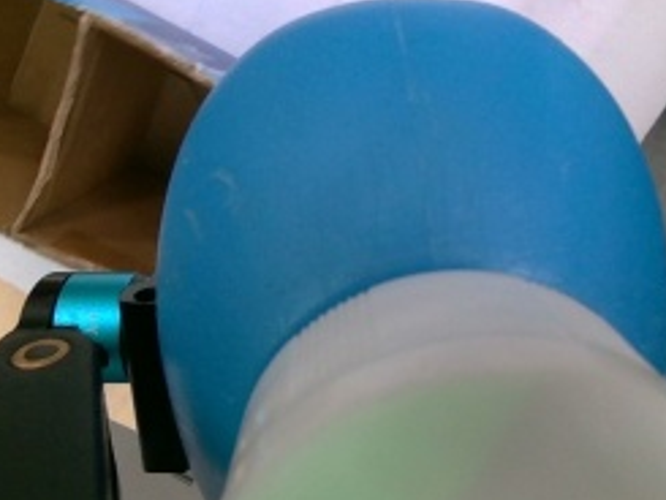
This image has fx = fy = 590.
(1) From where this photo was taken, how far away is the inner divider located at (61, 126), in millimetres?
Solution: 233
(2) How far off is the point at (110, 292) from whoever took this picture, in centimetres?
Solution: 10.6
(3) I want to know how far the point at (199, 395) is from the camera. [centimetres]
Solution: 8.8
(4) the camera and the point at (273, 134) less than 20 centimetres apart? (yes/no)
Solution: Yes.
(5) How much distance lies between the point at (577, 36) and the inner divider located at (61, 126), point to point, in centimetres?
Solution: 31.5
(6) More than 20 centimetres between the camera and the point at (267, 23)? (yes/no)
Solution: Yes.
